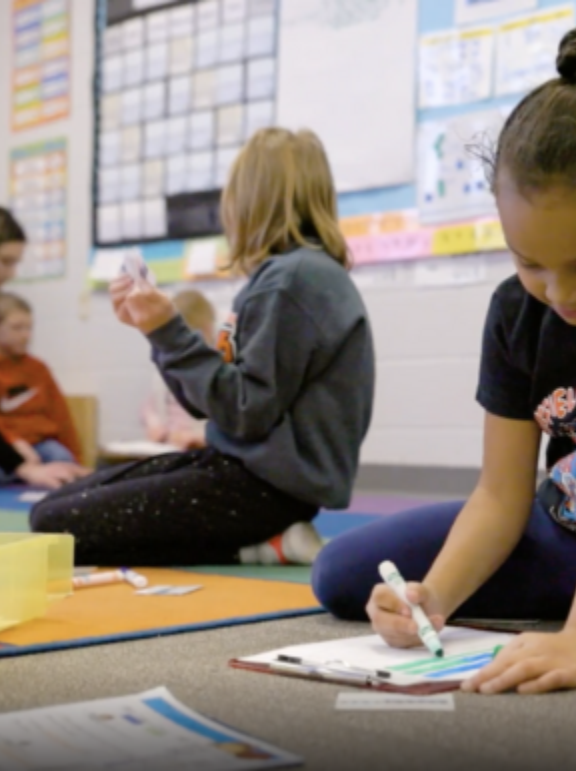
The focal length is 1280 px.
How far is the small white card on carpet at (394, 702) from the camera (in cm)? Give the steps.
Edge pixels: (334, 700), (455, 703)
Real size: about 9.1 cm
Size in the image = sqrt((455 - 334)^2 + (703 - 700)^2) = 121 px
Depth = focal length * real size / size in the image = 1280 * 9.1 / 121 = 96.3 cm
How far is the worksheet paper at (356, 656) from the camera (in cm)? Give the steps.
Edge pixels: (230, 665), (514, 635)
Real size: about 24.8 cm
Size in the image = sqrt((514 - 230)^2 + (665 - 635)^2) = 286 px
Depth = focal length * real size / size in the image = 1280 * 24.8 / 286 = 111.0 cm
